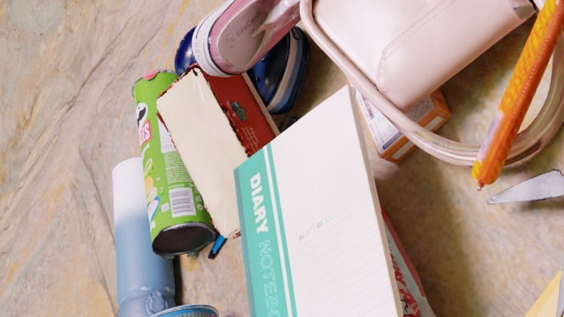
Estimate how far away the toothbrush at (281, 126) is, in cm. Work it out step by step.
Edges: (289, 115), (207, 256)
True span across the line of sight: about 17.8 cm
Apparent span = sqrt((289 - 207)^2 + (256 - 115)^2) = 163 px
Focal length: about 740 px
Depth = focal length * true span / apparent span = 740 * 17.8 / 163 = 80.8 cm
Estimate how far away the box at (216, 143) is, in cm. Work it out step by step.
Edges: (166, 89), (239, 236)
True span across the line of sight: about 16.4 cm
Apparent span = sqrt((239 - 166)^2 + (236 - 89)^2) = 164 px
Depth = focal length * true span / apparent span = 740 * 16.4 / 164 = 74.0 cm
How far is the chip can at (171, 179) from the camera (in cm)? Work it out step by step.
Edges: (158, 70), (186, 254)
True span across the line of sight: about 22.1 cm
Apparent span = sqrt((186 - 158)^2 + (254 - 70)^2) = 186 px
Depth = focal length * true span / apparent span = 740 * 22.1 / 186 = 87.9 cm
